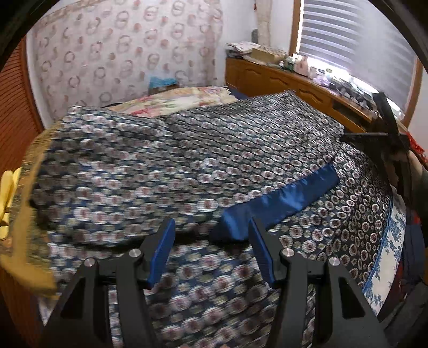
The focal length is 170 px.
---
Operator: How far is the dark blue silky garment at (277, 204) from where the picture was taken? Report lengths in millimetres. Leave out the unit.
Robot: 178
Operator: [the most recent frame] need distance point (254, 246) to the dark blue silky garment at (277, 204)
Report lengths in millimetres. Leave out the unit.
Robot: 94
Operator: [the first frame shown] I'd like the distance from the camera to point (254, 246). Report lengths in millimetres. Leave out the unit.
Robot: 98
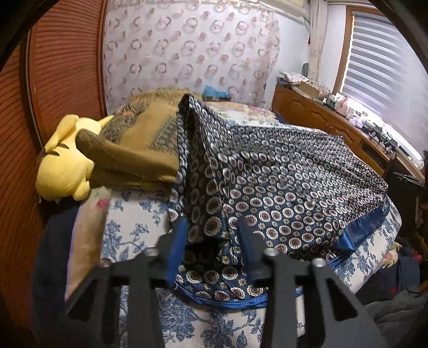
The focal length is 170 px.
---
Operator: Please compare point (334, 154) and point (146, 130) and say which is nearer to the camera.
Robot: point (146, 130)
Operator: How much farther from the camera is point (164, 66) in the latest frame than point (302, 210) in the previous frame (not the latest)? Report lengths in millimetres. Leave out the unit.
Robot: 1418
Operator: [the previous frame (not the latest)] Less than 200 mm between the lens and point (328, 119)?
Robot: no
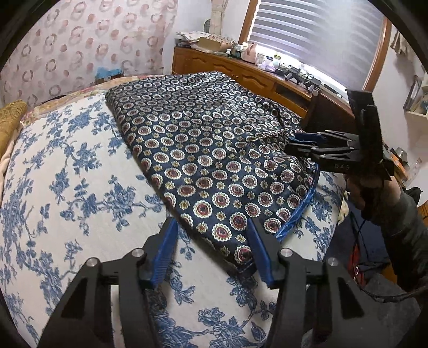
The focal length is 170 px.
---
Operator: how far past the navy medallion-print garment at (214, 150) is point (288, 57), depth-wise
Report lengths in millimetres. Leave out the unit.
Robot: 1034
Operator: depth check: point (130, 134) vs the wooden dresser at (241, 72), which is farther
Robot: wooden dresser at (241, 72)
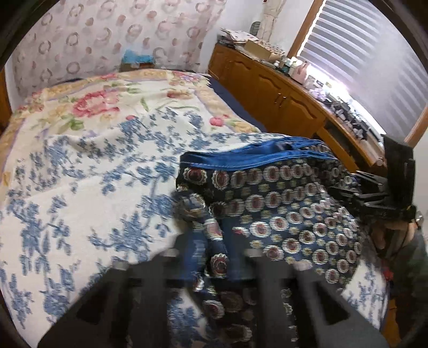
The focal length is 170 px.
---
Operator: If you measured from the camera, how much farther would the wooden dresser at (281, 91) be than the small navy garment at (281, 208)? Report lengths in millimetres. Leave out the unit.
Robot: 974
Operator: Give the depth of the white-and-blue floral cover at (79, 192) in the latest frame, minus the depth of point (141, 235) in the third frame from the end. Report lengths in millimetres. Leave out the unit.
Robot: -48
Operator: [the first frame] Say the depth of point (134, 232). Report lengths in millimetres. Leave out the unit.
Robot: 143
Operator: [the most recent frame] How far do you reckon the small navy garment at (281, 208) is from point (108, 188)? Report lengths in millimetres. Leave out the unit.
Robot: 165
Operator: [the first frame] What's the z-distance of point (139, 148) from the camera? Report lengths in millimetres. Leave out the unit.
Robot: 224
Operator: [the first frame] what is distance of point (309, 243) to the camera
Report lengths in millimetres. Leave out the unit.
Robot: 144
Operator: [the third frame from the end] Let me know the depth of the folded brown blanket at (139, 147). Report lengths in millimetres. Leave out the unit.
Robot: 194
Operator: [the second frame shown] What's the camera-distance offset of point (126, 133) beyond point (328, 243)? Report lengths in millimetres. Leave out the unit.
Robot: 62
